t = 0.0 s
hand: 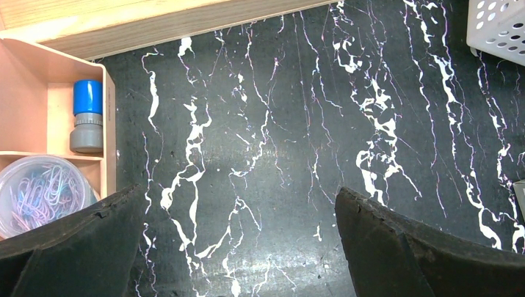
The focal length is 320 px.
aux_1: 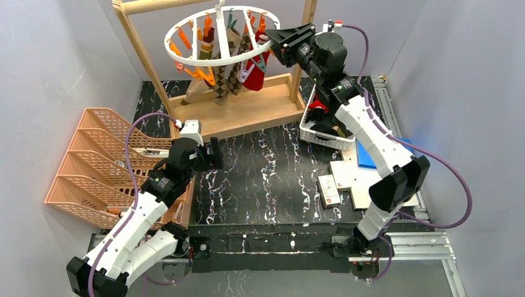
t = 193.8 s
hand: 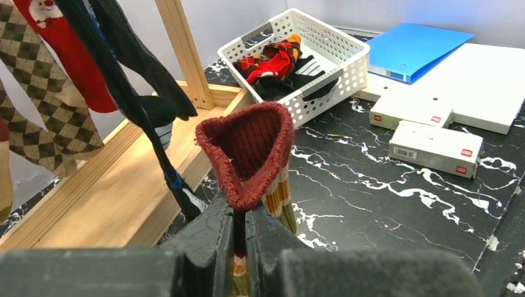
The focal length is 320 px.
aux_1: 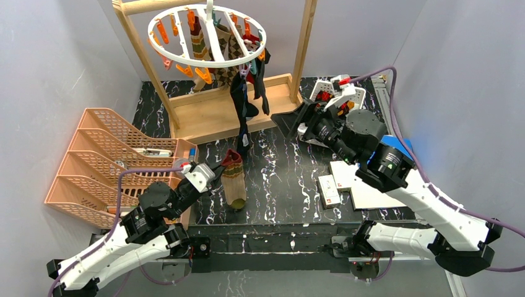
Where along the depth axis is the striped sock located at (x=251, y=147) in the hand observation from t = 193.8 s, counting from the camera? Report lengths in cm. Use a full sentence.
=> Seen from the camera, the striped sock located at (x=251, y=147) in the hand observation from t = 193.8 s lies at a depth of 15.2 cm.
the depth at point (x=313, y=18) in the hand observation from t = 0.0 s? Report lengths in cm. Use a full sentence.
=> The range from the camera to point (x=313, y=18) in the hand observation from t = 0.0 s is 37.7 cm.
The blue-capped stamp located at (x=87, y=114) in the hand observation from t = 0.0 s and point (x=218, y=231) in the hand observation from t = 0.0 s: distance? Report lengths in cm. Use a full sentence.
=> The straight-line distance between the blue-capped stamp located at (x=87, y=114) in the hand observation from t = 0.0 s and point (x=218, y=231) in the hand observation from t = 0.0 s is 16.2 cm.
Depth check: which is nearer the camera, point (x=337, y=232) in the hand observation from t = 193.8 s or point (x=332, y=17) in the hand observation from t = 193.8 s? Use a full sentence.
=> Point (x=337, y=232) in the hand observation from t = 193.8 s and point (x=332, y=17) in the hand observation from t = 193.8 s differ in depth, and the closer of them is point (x=337, y=232) in the hand observation from t = 193.8 s.
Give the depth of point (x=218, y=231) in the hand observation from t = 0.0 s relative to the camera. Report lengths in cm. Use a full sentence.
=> Point (x=218, y=231) in the hand observation from t = 0.0 s sits 31.1 cm from the camera.
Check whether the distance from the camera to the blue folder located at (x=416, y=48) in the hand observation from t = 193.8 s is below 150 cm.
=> Yes.
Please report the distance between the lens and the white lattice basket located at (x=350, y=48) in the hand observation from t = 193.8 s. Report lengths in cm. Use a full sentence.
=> The white lattice basket located at (x=350, y=48) in the hand observation from t = 193.8 s is at a depth of 60.8 cm.
